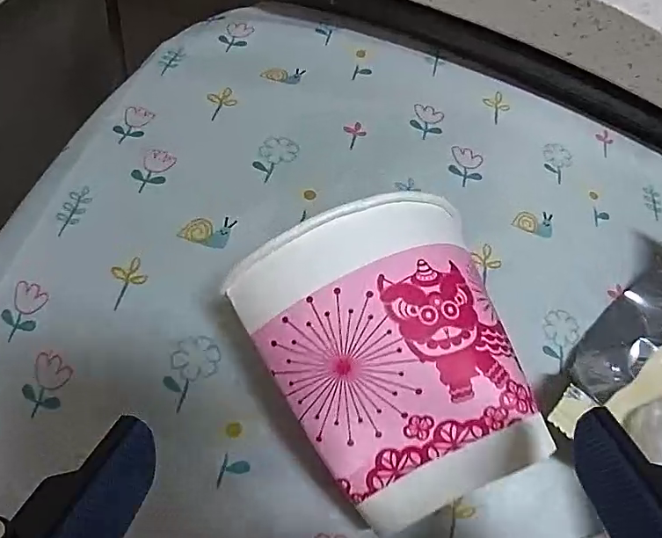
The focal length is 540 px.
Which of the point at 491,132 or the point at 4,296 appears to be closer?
the point at 4,296

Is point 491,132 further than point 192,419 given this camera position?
Yes

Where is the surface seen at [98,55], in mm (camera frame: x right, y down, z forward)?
(-161, -145, 328)

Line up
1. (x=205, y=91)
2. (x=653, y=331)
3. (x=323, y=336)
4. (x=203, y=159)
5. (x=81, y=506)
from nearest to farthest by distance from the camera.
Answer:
(x=81, y=506)
(x=323, y=336)
(x=653, y=331)
(x=203, y=159)
(x=205, y=91)

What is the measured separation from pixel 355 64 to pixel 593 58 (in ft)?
0.39

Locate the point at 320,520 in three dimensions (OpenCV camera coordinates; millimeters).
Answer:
(-4, 76, 152)

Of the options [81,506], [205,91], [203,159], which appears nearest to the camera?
[81,506]

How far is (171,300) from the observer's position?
18.4 cm

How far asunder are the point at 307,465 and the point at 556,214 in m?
0.15

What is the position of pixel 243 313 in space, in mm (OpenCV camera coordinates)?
(-24, 12, 149)

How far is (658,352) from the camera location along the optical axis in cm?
15.0

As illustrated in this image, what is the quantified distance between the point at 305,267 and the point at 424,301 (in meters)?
0.03

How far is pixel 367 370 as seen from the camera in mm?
137

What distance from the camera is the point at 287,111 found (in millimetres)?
238

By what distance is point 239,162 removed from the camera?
21.9 centimetres

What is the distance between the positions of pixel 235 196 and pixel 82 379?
0.300ft

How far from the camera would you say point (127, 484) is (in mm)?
98

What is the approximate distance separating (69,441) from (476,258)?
0.16 m

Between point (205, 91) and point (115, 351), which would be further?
point (205, 91)

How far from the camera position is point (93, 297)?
0.592ft

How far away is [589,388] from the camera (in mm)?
157

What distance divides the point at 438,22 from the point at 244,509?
23.7 cm

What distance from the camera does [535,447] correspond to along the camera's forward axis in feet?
0.43
